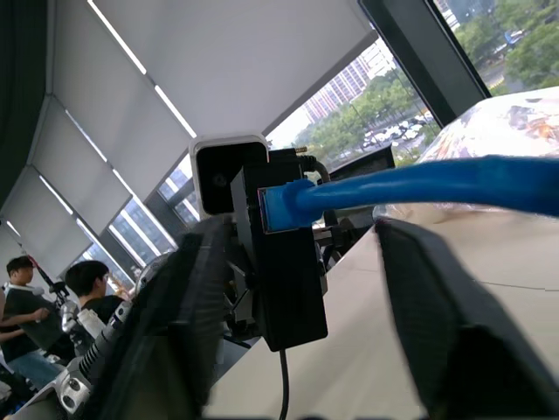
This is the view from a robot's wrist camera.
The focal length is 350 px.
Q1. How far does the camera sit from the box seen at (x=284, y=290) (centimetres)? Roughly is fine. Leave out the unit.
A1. 13

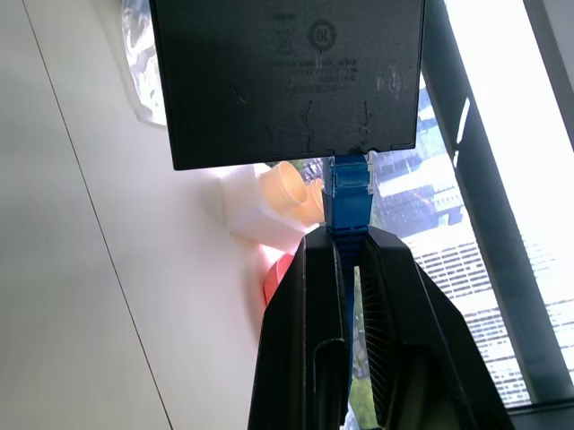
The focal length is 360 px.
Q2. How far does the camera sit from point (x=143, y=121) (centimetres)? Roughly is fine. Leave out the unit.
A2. 37

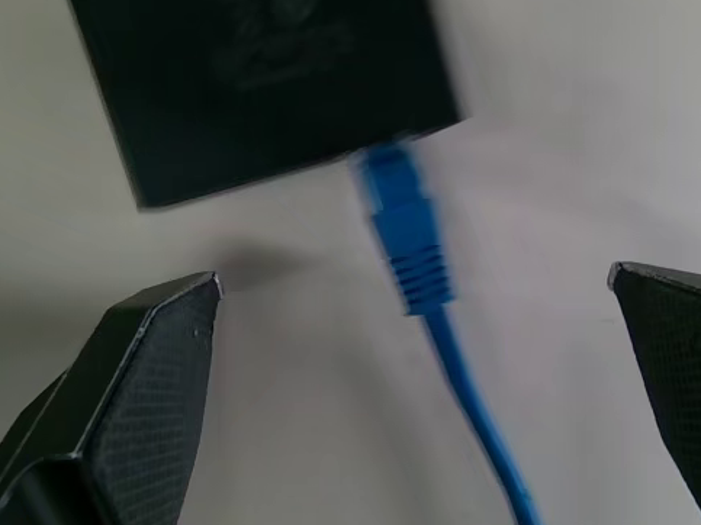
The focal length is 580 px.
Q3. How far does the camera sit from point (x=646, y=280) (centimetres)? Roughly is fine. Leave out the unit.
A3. 9

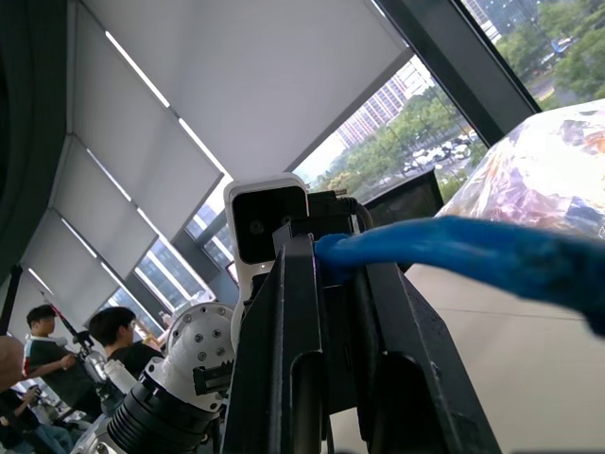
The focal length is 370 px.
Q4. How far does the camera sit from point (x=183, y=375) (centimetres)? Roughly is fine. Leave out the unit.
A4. 24

